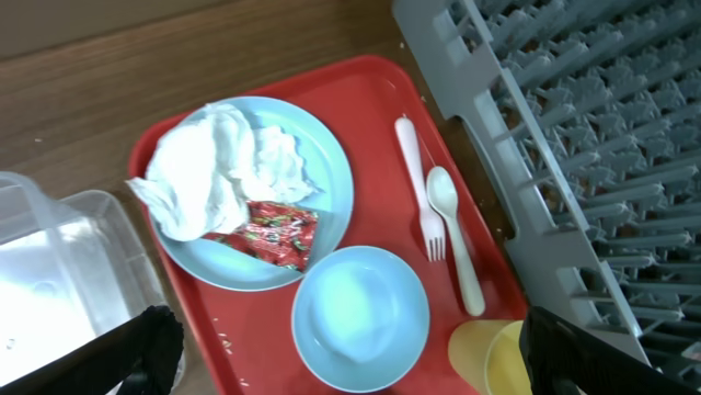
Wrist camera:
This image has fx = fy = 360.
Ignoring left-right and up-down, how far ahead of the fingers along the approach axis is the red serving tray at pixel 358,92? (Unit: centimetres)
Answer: Measured along the approach axis, the fingertips are short of the red serving tray by 33.3 centimeters.
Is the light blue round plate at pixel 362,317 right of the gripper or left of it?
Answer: The light blue round plate at pixel 362,317 is positioned to the gripper's right.
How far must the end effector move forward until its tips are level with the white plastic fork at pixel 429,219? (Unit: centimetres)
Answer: Measured along the approach axis, the fingertips are short of the white plastic fork by 25.0 centimeters.
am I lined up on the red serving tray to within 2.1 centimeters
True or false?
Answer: true
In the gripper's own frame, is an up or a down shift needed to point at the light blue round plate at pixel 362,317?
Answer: For pointing at the light blue round plate at pixel 362,317, the required vertical shift in the tool frame is down.
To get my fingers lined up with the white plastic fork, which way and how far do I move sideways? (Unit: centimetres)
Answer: With respect to the gripper tips, the lateral displacement of the white plastic fork is 8.1 centimeters to the right.
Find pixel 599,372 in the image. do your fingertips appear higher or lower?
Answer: The fingertips are higher in the image.
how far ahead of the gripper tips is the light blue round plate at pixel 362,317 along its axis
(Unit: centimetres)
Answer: Along the tool axis, the light blue round plate at pixel 362,317 sits beyond the tool tip by 18.7 centimeters.
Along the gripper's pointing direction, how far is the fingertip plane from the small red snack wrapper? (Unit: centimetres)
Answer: Along the gripper's pointing direction, the small red snack wrapper lies ahead of the fingertips by 20.7 centimeters.
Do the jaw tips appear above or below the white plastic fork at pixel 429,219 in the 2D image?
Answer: In the 2D image, the jaw tips are below the white plastic fork at pixel 429,219.
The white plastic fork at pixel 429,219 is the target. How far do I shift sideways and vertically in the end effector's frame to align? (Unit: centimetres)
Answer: To center the white plastic fork at pixel 429,219 on the tool axis, the gripper moves 8.1 centimeters to the right and 10.9 centimeters down.
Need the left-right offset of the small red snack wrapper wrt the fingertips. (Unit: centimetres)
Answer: Taken left-right from the claw, the small red snack wrapper is located 6.8 centimeters to the left.
